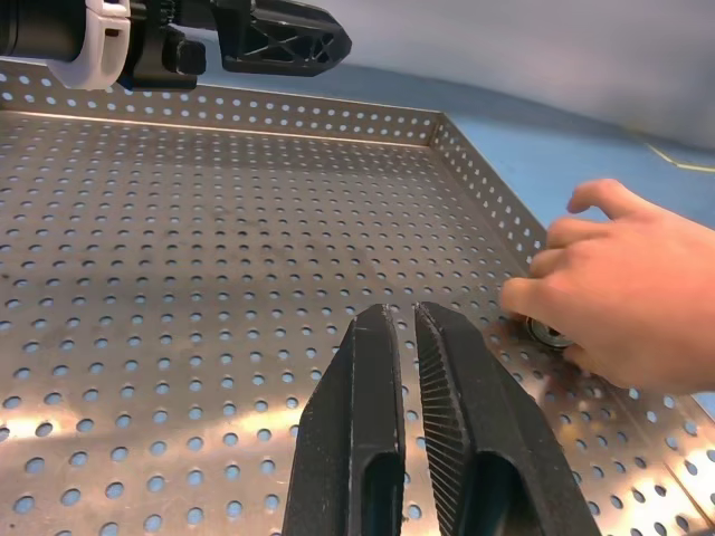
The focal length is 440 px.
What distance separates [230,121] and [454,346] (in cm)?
40.3

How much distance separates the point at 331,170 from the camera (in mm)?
410

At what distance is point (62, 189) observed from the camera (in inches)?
12.28

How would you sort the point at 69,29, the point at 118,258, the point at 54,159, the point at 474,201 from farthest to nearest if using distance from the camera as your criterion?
the point at 474,201 → the point at 54,159 → the point at 118,258 → the point at 69,29

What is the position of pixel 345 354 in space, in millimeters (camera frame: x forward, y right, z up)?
(79, -1, -16)

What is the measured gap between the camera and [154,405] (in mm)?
203

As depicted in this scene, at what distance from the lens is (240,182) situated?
364mm

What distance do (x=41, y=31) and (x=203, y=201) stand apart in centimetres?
17.8

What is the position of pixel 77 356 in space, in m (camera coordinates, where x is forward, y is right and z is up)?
(0.214, -0.133, -0.044)

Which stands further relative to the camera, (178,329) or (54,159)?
(54,159)

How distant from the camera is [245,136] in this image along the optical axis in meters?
0.43

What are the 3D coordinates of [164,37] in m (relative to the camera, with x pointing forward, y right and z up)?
(0.190, -0.081, 0.100)

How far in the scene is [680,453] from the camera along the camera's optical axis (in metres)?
0.25

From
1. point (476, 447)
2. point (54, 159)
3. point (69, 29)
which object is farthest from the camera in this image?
point (54, 159)

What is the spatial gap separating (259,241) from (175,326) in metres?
0.09

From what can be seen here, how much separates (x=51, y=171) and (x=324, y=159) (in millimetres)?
222

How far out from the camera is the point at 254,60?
0.681 ft

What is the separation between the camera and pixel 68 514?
6.51 inches

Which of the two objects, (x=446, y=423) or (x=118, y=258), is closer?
(x=446, y=423)

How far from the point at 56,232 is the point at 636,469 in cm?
36.5

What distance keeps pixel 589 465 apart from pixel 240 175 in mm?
318

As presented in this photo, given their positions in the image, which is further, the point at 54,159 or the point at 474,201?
the point at 474,201

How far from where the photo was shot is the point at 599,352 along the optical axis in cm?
23.4
